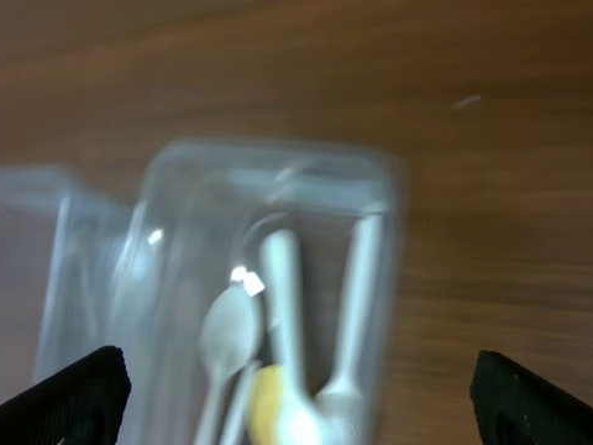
How much more forward travel do the fingers need to be level with the spoon seen at x=230, y=339? Tell me briefly.
15.1 cm forward.
Is the container seen at x=62, y=271 to the gripper's left or to its right? Tell me briefly.
Left!
In the direction the fingers point, how far is the container seen at x=62, y=271 ahead of the jaws? Tell me briefly.
Close to 22.7 cm.
Before grasping the spoon seen at x=230, y=339, does the gripper need to go left?
yes
